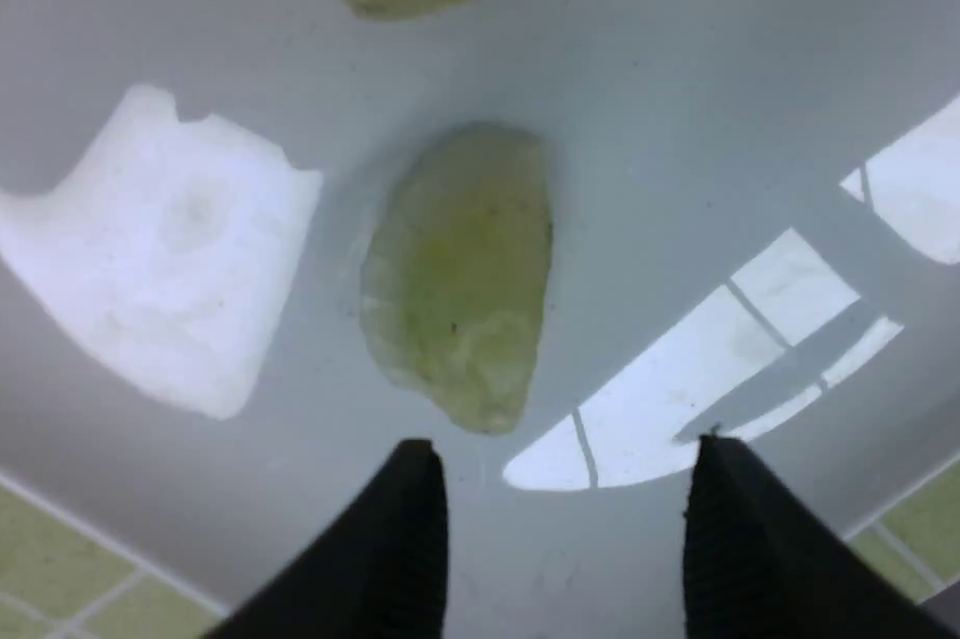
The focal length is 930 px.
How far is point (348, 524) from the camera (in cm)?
9.2
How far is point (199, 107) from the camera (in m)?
0.147
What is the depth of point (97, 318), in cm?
15.9
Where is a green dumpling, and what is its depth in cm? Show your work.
Position in the image: (458, 259)
Opposite edges: (437, 403), (475, 129)
Apparent size = √((475 - 437)² + (403 - 129)²) = 277 px
Real size ≈ 4.7 cm
Distance from the camera = focal length × real size / apparent size = 930 × 4.7 / 277 = 15.8 cm
